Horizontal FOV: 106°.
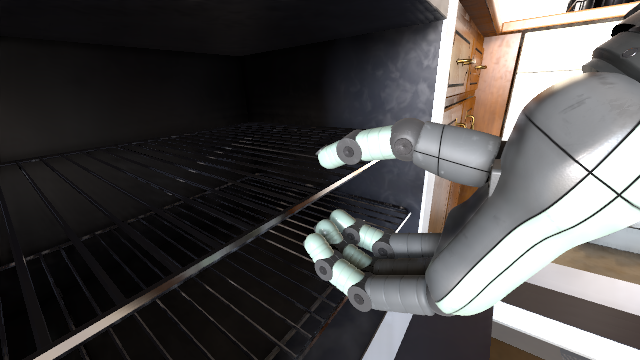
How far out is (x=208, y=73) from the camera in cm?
62.6

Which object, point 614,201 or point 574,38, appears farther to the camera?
point 574,38

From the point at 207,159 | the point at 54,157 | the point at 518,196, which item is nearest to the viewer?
the point at 518,196

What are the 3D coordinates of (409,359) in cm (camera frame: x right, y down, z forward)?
(11.7, 23.4, 31.7)

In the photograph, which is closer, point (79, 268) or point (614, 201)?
point (614, 201)

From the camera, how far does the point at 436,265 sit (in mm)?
124

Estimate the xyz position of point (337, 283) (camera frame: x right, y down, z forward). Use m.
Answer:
(0.013, 0.076, 0.179)

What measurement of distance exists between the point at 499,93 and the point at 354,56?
968mm

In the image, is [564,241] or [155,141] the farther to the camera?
[155,141]

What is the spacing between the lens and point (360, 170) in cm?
27.1

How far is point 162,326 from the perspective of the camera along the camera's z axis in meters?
0.39

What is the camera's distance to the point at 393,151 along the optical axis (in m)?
0.16

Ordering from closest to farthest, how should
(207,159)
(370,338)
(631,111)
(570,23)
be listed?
(631,111)
(370,338)
(207,159)
(570,23)

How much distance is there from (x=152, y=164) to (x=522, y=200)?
0.66 metres

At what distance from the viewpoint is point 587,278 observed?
424 millimetres

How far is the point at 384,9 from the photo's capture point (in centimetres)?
32.2

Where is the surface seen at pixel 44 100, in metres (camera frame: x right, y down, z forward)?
(-0.468, -0.135, 0.412)

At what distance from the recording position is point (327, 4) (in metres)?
0.29

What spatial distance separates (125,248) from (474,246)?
68.1 cm

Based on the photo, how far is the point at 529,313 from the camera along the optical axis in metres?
0.37

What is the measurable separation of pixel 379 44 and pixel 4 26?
0.55 metres

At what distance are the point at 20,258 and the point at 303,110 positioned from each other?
0.54m

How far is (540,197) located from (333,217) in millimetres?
158
